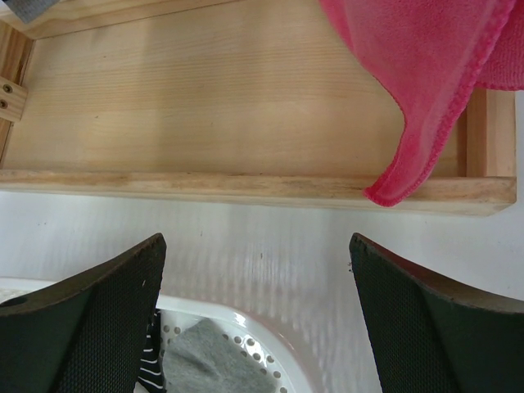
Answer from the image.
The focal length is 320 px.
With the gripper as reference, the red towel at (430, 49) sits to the right.
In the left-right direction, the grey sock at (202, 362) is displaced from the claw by 4.5 centimetres to the left.
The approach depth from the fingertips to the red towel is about 6.1 centimetres.
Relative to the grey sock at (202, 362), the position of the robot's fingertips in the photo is higher.
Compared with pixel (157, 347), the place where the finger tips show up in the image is higher.
